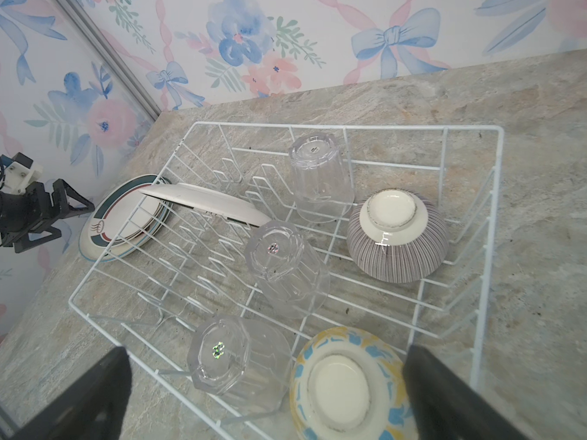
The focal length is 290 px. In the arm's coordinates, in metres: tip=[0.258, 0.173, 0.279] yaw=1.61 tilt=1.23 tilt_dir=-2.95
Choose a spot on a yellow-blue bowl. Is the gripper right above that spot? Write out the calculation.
Yellow-blue bowl: at (351, 389)
Spot straight below the gripper: (357, 426)
Offset right in the image: about -0.001 m
Offset up in the image: about 0.023 m
Image right, in the arm's axes = (cos(yaw), sin(yaw)) = (cos(1.61), sin(1.61)) = (-0.039, 0.999)
Image up, in the arm's axes = (-sin(yaw), cos(yaw)) = (-0.999, -0.039)
Move = offset right * image right + offset up * image up = -0.001 * (-0.039, 0.999) + 0.023 * (-0.999, -0.039) = (-0.023, -0.002) m
Goal = tip + move = (0.258, 0.173) + (-0.023, -0.002) = (0.235, 0.171) m
Distance to move = sqrt((-0.023)^2 + (-0.002)^2) = 0.023 m
Lined up (within 0.02 m)? 0.023 >= 0.02, so no
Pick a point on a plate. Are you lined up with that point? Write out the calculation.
Plate: at (202, 202)
Spot straight below the gripper: (357, 426)
Offset right in the image: about -0.115 m
Offset up in the image: about 0.184 m
Image right, in the arm's axes = (cos(yaw), sin(yaw)) = (cos(1.61), sin(1.61)) = (-0.039, 0.999)
Image up, in the arm's axes = (-sin(yaw), cos(yaw)) = (-0.999, -0.039)
Move = offset right * image right + offset up * image up = -0.115 * (-0.039, 0.999) + 0.184 * (-0.999, -0.039) = (-0.179, -0.122) m
Goal = tip + move = (0.258, 0.173) + (-0.179, -0.122) = (0.079, 0.051) m
Distance to move = sqrt((-0.179)^2 + (-0.122)^2) = 0.217 m
Lined up (within 0.02 m)? 0.217 >= 0.02, so no
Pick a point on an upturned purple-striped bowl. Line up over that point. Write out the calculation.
Upturned purple-striped bowl: at (398, 234)
Spot straight below the gripper: (357, 426)
Offset right in the image: about 0.074 m
Offset up in the image: about 0.149 m
Image right, in the arm's axes = (cos(yaw), sin(yaw)) = (cos(1.61), sin(1.61)) = (-0.039, 0.999)
Image up, in the arm's axes = (-sin(yaw), cos(yaw)) = (-0.999, -0.039)
Move = offset right * image right + offset up * image up = 0.074 * (-0.039, 0.999) + 0.149 * (-0.999, -0.039) = (-0.152, 0.068) m
Goal = tip + move = (0.258, 0.173) + (-0.152, 0.068) = (0.106, 0.241) m
Distance to move = sqrt((-0.152)^2 + 0.068^2) = 0.167 m
Already lined up (within 0.02 m)? 0.167 >= 0.02, so no
